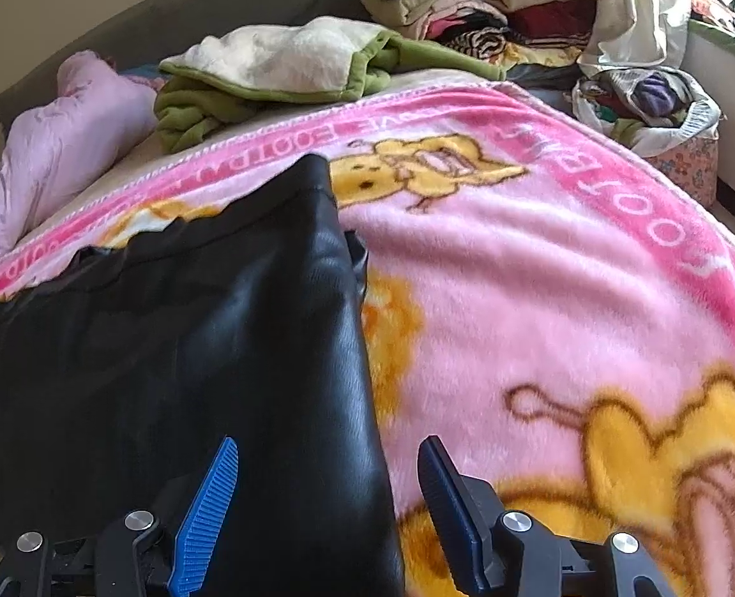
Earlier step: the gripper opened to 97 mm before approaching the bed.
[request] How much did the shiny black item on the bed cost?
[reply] I can't tell its price from the photo.
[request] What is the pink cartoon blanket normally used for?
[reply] It is normally used to keep someone warm in bed.
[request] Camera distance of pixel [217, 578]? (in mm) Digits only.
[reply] 101
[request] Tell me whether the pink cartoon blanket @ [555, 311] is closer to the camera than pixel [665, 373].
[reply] Nope.
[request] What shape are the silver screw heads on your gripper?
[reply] They are round.
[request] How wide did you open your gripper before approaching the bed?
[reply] 97 mm
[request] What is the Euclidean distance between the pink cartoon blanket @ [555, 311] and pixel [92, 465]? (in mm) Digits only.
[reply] 243
